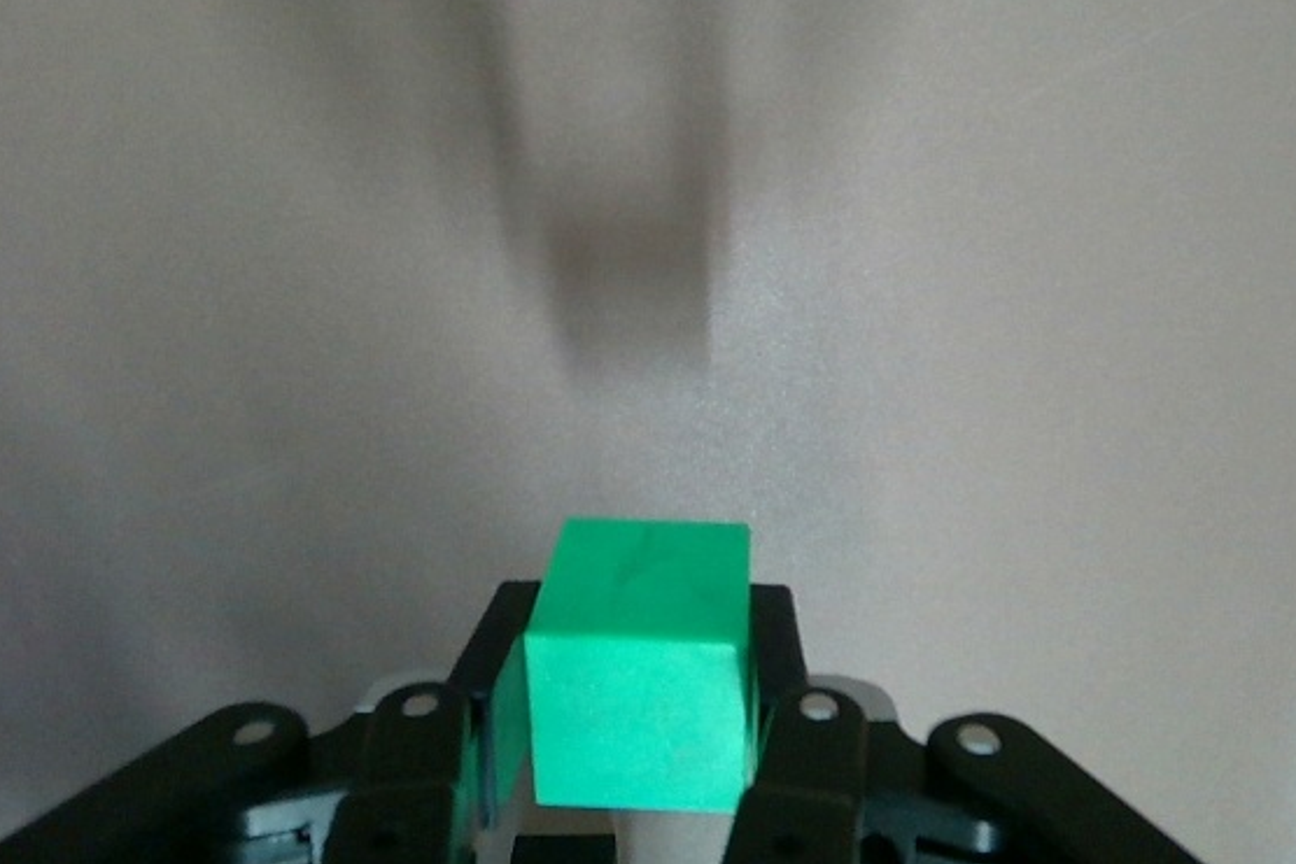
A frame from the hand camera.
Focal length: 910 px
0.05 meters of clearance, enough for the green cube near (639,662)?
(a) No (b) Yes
b

